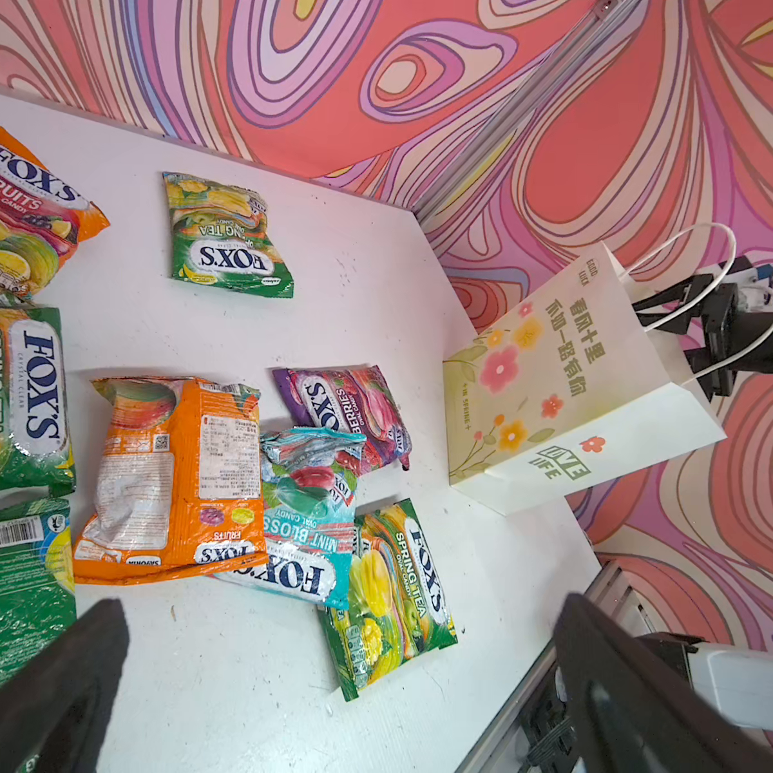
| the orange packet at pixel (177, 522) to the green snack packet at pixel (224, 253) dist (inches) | 10.9 |
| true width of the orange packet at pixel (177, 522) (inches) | 4.5 |
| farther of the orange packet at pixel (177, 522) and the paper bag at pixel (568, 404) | paper bag |
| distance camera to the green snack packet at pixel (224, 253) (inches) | 18.5 |
